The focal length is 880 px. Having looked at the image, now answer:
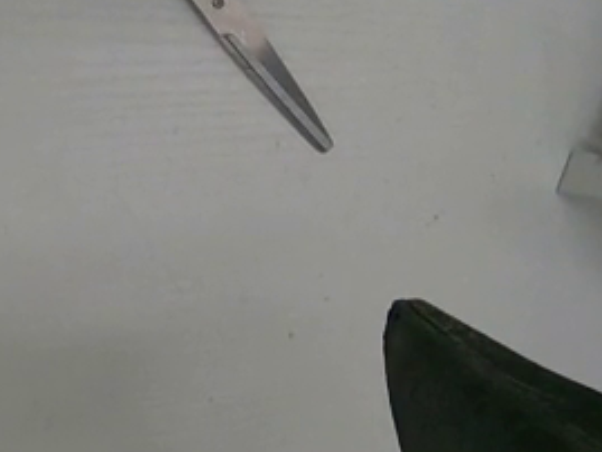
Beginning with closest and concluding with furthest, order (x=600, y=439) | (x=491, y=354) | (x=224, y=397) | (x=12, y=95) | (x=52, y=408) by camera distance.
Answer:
(x=600, y=439)
(x=491, y=354)
(x=12, y=95)
(x=52, y=408)
(x=224, y=397)

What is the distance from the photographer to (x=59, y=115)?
284mm

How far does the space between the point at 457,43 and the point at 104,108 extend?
0.150 metres

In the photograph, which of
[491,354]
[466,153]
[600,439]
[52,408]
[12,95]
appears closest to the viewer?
[600,439]

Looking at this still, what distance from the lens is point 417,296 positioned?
1.216ft

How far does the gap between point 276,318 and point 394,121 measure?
0.090 metres

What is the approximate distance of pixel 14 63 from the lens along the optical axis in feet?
0.898

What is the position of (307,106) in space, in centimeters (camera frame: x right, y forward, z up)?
(0.2, 32.9, 4.4)

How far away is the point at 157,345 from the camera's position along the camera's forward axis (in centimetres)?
31.4

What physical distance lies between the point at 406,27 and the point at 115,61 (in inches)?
4.72

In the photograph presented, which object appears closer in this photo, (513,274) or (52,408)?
(52,408)

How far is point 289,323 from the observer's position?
13.45 inches

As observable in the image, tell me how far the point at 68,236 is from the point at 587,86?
23.8 cm

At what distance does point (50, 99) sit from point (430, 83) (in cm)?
15.5

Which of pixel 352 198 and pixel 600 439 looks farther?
pixel 352 198

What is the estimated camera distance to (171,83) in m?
0.303

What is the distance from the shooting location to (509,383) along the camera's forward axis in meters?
0.108

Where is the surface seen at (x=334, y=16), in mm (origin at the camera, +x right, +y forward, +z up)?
(12, 333, 78)

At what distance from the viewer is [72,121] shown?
0.940 feet

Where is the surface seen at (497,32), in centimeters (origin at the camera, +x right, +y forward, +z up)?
(7.8, 37.2, 7.9)

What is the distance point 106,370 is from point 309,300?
0.085 meters

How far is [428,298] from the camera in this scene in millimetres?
374

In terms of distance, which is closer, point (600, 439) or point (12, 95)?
point (600, 439)
